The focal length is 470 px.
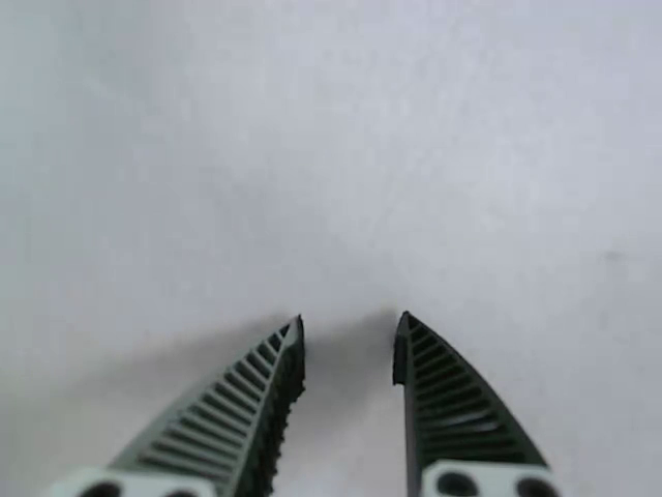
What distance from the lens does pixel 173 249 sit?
4.79 inches

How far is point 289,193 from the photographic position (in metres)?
0.126

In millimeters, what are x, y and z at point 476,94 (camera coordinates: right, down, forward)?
(42, -45, 135)

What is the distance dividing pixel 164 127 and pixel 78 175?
0.025 meters

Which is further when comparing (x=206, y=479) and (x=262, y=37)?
(x=262, y=37)

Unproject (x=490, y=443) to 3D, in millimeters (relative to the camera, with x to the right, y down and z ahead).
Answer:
(29, 35, 84)

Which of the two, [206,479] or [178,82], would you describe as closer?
[206,479]

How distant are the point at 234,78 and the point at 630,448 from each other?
15.3cm

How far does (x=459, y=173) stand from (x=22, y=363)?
0.125m

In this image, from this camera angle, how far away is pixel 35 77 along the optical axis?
0.394ft

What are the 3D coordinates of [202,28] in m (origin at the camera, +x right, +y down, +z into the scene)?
(-0.035, -0.060, 0.126)

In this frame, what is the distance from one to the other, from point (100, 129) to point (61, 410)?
71mm

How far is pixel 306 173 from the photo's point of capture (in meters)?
0.127

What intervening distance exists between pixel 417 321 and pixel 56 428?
0.094 meters

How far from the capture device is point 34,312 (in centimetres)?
11.7

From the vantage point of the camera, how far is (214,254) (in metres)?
0.123

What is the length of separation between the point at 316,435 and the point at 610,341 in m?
0.088

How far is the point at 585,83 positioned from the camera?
140 millimetres

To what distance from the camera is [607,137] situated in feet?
0.457

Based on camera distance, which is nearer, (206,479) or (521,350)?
(206,479)

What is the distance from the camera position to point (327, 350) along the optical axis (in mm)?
125
